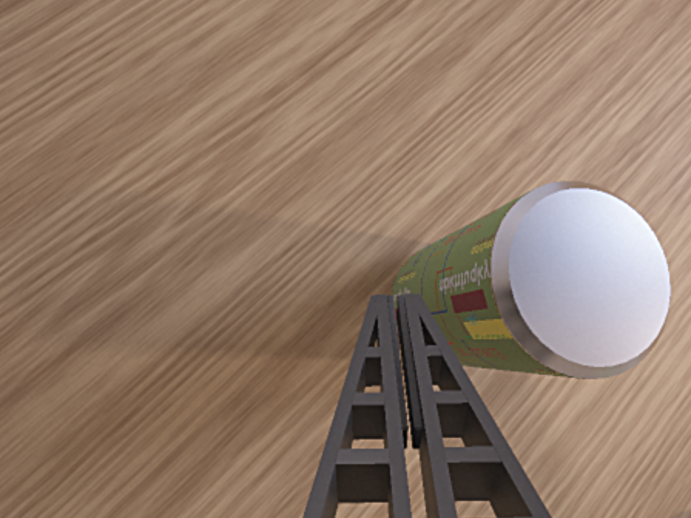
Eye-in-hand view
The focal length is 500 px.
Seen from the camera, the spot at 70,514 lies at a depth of 23 cm.
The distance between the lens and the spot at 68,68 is 26 cm.
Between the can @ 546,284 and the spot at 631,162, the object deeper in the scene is the spot at 631,162.
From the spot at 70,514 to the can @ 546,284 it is 23 cm.
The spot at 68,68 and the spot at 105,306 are 13 cm apart.
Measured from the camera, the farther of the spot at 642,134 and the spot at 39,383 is the spot at 642,134.
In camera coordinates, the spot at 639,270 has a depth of 16 cm.
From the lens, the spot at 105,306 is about 25 cm away.
